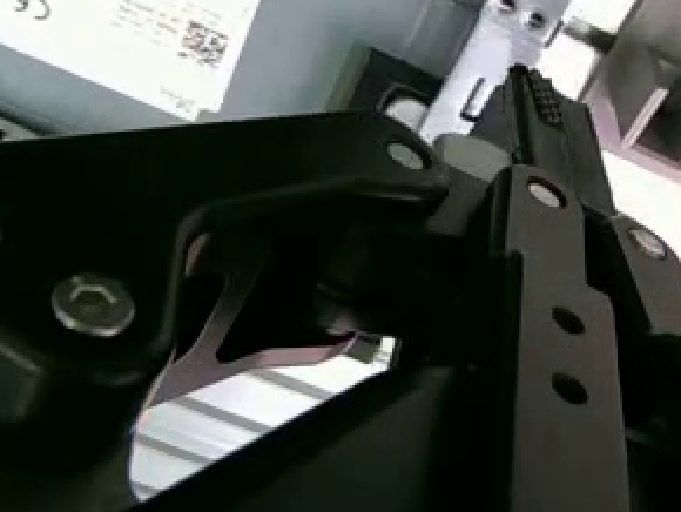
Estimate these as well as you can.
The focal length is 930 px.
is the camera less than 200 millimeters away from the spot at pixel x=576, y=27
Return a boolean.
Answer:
false
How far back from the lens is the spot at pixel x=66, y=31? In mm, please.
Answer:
224 millimeters
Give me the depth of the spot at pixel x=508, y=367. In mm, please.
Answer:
85 millimeters
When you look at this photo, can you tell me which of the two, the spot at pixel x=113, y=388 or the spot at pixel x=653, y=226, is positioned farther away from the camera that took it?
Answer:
the spot at pixel x=653, y=226
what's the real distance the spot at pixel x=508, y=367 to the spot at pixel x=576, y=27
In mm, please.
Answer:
310 millimeters
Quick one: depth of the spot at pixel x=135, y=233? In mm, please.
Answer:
89 millimeters
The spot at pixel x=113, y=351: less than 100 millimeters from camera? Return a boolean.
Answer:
true
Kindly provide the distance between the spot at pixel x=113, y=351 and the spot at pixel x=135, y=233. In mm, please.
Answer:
15 millimeters
